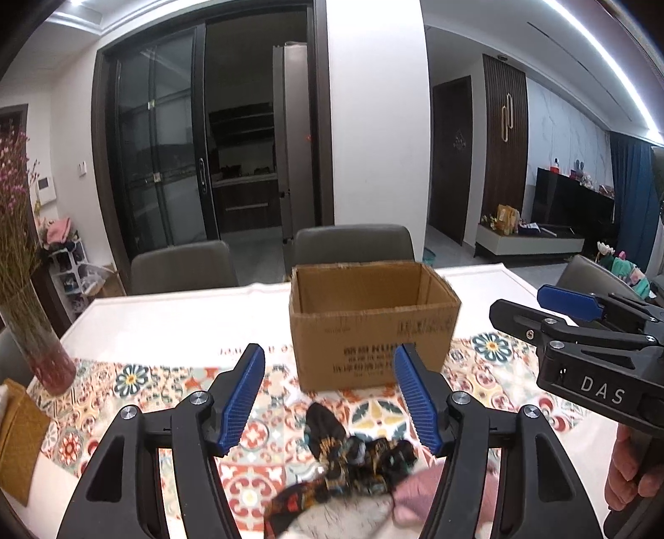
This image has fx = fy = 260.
(1) Can you measure the spot at <320, 126> to the spot at <247, 255>? (in meters) Reply in plain English.
Solution: About 1.85 m.
(2) At what distance from the camera does the spot at <320, 126> appear? (in meters) Reply in plain English.
Solution: The depth is 1.23 m.
(3) What depth would a depth sensor at the camera report for the spot at <312, 383>? (in meters) Reply in plain English.
Solution: It's about 0.36 m away.
(4) Does the camera see the spot at <247, 255> at a greater distance than the spot at <319, 84>? Reply YES or NO.
Solution: YES
